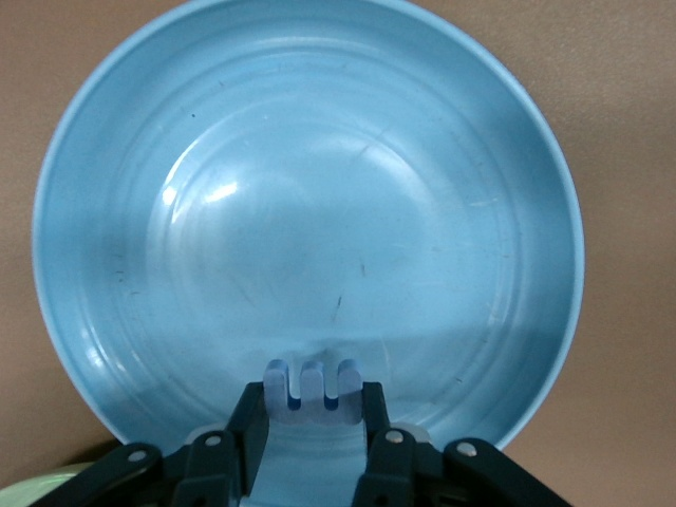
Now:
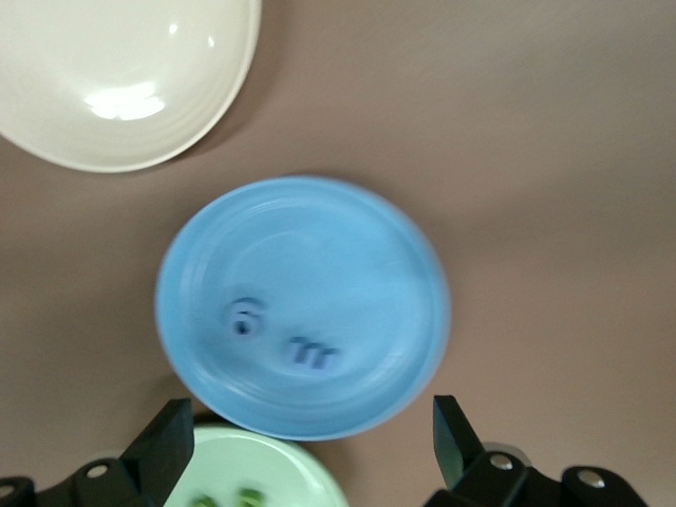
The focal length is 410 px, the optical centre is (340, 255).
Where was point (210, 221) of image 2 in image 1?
[156, 75]
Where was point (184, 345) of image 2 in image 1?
[83, 312]
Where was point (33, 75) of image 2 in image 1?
out of view
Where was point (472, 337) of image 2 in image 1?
[601, 361]
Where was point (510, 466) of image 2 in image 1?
on the gripper
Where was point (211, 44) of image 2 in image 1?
out of view
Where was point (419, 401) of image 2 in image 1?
hidden
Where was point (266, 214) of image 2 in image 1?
[262, 82]
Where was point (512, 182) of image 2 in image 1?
out of view
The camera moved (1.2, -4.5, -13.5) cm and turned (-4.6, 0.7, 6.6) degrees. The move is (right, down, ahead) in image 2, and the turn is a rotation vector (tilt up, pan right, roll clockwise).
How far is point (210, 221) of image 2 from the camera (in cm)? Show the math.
In image 1: (156, 75)
Lens distortion: small
Without the rotation = (156, 75) rotated by (4.6, -0.7, -6.6) degrees = (121, 57)
Parallax in y = 57 - 221 = -164 px
Pixels from centre = 57 - 255 = -198 px
Depth = (focal length · move down - pixels from centre · move ahead) / parallax = (410 · (-4.5) - (-198) · (-13.5)) / (-164) = (-1845 - 2673) / (-164) = -4518 / (-164) = 27.5 cm
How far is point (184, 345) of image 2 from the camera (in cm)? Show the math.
In image 1: (83, 312)
Lens distortion: small
Without the rotation = (83, 312) rotated by (4.6, -0.7, -6.6) degrees = (85, 308)
Parallax in x = 85 - 184 = -99 px
Pixels from centre = 85 - 340 = -255 px
Depth = (focal length · move right - pixels from centre · move ahead) / parallax = (410 · 1.2 - (-255) · (-13.5)) / (-99) = (492 - 3442.5) / (-99) = -2950.5 / (-99) = 29.8 cm
